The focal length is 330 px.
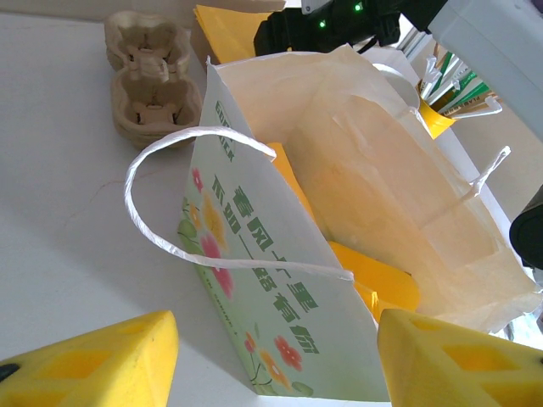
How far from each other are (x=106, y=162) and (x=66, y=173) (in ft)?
0.152

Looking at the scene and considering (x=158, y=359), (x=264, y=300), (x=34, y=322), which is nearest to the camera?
(x=158, y=359)

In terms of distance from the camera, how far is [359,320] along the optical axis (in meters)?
0.156

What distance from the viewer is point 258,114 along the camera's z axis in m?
0.275

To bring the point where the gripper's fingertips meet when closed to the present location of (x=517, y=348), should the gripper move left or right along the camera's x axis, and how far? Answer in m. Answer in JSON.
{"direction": "right", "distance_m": 0.049}

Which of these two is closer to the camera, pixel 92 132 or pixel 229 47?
pixel 92 132

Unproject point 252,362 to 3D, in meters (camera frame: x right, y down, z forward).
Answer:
(-0.020, 0.159, 0.331)

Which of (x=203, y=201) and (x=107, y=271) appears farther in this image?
(x=107, y=271)

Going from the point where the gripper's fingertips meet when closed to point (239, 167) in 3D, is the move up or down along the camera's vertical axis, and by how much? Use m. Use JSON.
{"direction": "up", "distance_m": 0.056}

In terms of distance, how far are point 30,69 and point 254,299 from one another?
443 millimetres

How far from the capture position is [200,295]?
1.259ft

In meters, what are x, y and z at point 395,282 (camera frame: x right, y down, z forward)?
(0.104, 0.067, 0.280)

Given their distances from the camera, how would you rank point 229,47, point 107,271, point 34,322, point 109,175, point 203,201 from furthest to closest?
point 229,47 > point 109,175 > point 107,271 > point 34,322 > point 203,201

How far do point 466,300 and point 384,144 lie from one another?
0.128m

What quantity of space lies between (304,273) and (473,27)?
251 millimetres

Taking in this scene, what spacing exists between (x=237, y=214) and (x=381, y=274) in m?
0.144

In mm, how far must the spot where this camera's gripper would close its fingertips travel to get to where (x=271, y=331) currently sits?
171

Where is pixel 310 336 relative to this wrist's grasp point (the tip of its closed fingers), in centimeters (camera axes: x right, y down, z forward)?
(2.2, 4.7, 11.1)

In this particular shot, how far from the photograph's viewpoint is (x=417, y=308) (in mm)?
278

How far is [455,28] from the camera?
0.914 ft

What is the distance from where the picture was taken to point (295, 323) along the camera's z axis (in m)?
0.214

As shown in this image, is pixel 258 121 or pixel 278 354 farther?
pixel 258 121

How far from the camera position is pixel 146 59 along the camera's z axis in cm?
42.8

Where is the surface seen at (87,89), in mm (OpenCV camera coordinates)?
(-256, -158, 460)

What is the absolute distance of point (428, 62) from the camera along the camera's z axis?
485 mm

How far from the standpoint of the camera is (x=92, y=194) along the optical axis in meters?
0.394
